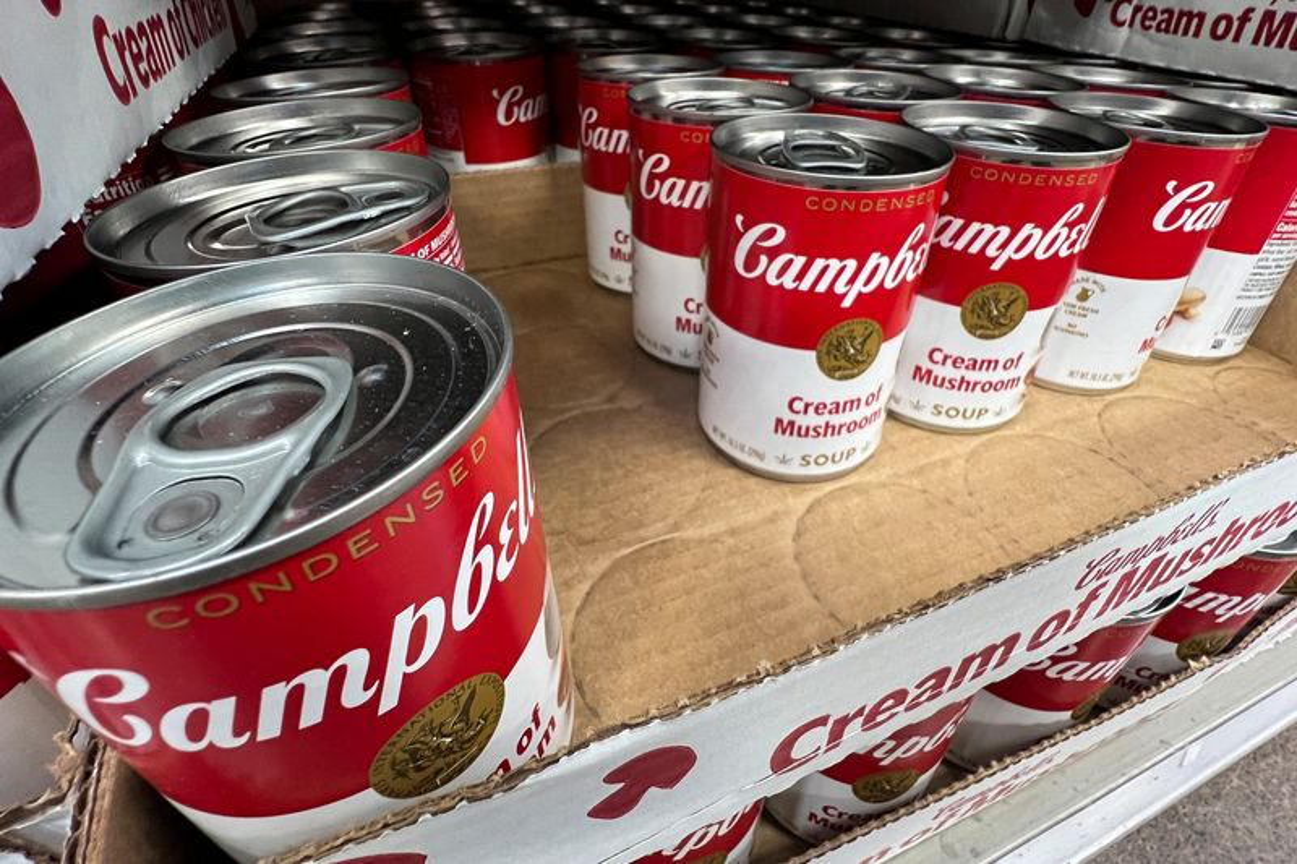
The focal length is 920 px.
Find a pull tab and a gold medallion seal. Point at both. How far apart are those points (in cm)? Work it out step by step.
Pull tab: pixel (203, 477), depth ≈ 10.9 cm
Gold medallion seal: pixel (440, 739), depth ≈ 11.7 cm
Difference in the image plane ≈ 4.3 cm
Depth difference = 11.7 - 10.9 = 0.8 cm
Straight-line distance = √(difference in the image plane² + depth difference²) = √(4.3² + 0.8²) = 4.4 cm
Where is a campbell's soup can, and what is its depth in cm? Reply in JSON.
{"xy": [278, 216], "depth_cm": 17.3}
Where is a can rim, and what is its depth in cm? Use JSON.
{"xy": [292, 109], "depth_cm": 22.6}
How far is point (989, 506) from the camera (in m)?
0.206
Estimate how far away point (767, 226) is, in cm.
17.8
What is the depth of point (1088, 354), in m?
0.238
